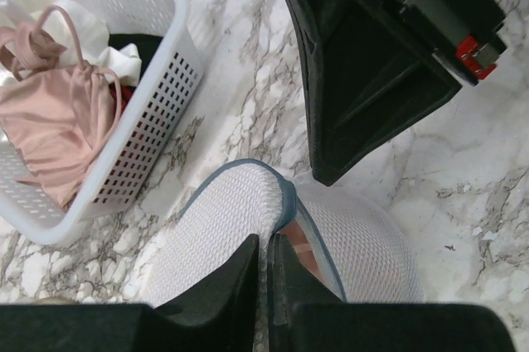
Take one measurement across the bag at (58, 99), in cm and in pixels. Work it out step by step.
Actual span ≈ 13.9 cm
Endpoints: (34, 25), (83, 177)
Span in pixels = sqrt((83 - 34)^2 + (177 - 25)^2) = 160 px
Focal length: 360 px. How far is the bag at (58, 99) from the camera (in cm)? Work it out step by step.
Depth = focal length * actual span / span in pixels = 360 * 13.9 / 160 = 31.3 cm
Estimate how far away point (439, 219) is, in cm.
31.3
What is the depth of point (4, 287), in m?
0.458
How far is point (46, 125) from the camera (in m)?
0.351
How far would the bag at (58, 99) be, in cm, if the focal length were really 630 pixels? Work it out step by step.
Depth = focal length * actual span / span in pixels = 630 * 13.9 / 160 = 54.7 cm
